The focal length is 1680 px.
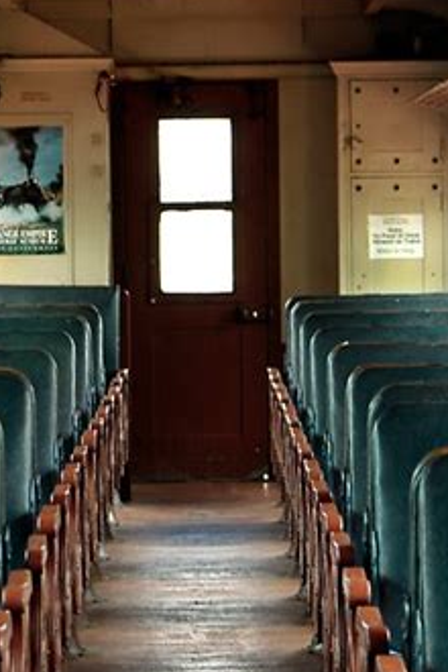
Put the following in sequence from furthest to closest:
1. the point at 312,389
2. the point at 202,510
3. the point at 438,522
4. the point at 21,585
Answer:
the point at 202,510 > the point at 312,389 > the point at 21,585 > the point at 438,522

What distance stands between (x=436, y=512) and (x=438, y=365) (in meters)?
2.24

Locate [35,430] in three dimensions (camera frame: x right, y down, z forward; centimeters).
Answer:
(-69, 35, 620)

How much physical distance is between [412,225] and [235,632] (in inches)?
239

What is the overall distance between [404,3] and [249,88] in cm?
159

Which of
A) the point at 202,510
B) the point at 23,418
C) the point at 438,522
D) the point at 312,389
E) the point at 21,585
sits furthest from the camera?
the point at 202,510

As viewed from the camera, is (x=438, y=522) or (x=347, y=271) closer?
(x=438, y=522)

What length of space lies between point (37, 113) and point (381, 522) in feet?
28.7

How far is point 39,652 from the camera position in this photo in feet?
18.3

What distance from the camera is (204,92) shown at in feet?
44.4

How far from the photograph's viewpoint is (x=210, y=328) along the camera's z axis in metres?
13.8

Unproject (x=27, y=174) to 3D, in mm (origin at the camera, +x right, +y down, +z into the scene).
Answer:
(-1522, -1254, 12958)

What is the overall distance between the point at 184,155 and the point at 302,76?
3.87 feet

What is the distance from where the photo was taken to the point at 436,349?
22.7 ft

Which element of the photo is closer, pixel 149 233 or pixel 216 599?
pixel 216 599

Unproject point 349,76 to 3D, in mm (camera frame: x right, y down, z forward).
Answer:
(966, -2000, 12951)

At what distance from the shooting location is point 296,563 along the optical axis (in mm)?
9177

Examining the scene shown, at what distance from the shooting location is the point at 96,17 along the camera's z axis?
43.4ft

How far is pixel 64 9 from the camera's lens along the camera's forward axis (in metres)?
13.2

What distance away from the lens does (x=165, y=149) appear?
13.7 meters

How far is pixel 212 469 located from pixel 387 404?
8820 mm

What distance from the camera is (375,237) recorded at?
1308 cm

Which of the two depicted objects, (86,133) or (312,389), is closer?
(312,389)
